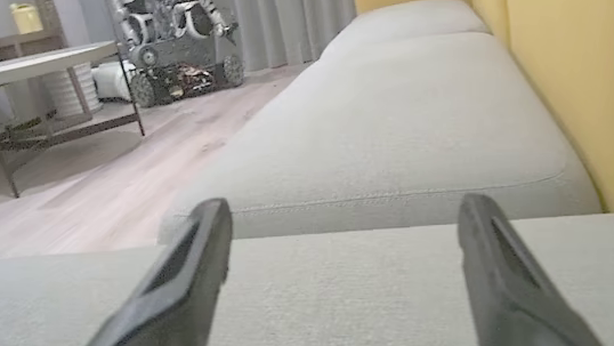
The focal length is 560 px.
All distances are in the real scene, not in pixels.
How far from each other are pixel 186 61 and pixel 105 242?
2135 millimetres

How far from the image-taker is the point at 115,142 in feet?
8.870

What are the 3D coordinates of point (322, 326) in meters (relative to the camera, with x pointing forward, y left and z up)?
(0.355, -0.010, -0.096)

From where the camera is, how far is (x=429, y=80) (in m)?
1.020

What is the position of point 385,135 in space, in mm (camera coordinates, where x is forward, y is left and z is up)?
(768, -108, 52)

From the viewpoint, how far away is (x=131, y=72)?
3510mm

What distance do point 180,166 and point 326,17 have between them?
206.2 cm

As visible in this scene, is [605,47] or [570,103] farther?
[570,103]

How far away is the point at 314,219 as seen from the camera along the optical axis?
678mm

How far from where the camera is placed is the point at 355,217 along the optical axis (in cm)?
66.5

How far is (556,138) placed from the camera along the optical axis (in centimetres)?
72.3

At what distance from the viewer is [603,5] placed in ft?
1.943

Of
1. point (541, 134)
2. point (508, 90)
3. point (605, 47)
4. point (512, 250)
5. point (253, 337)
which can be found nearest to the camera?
point (512, 250)

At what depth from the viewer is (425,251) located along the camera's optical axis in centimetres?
42.8

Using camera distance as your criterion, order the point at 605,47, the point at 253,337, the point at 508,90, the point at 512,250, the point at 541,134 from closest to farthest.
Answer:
the point at 512,250 < the point at 253,337 < the point at 605,47 < the point at 541,134 < the point at 508,90

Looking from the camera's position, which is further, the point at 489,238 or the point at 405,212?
the point at 405,212

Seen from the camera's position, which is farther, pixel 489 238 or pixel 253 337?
pixel 253 337

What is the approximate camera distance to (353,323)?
35.0 centimetres

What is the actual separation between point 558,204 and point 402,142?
210mm

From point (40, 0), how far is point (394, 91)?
10.035ft

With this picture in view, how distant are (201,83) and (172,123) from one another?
68.8cm

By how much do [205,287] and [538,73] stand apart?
1.104 meters

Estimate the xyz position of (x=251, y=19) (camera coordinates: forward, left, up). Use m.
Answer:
(3.919, 0.380, 1.060)
